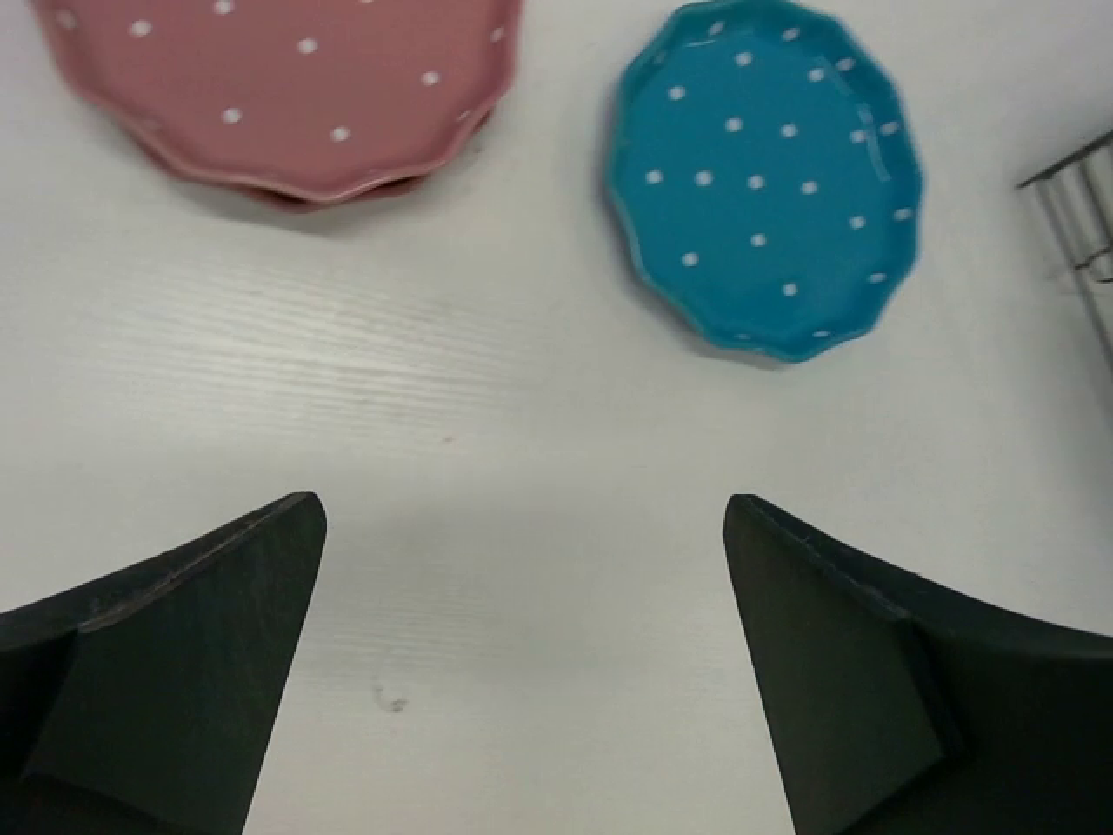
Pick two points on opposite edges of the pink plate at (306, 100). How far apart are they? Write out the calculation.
Physical span ≈ 15.6 cm
Opposite edges: (93, 100), (496, 100)
Span in pixels = 496 - 93 = 403 px
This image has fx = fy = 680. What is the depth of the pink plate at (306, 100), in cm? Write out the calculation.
Depth = focal length * physical span / span in pixels = 680 * 15.6 / 403 = 26.3 cm
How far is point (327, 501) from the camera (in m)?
0.314
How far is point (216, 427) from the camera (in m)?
0.300
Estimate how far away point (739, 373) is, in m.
0.378
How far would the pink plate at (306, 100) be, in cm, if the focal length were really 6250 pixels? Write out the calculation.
Depth = focal length * physical span / span in pixels = 6250 * 15.6 / 403 = 241.9 cm
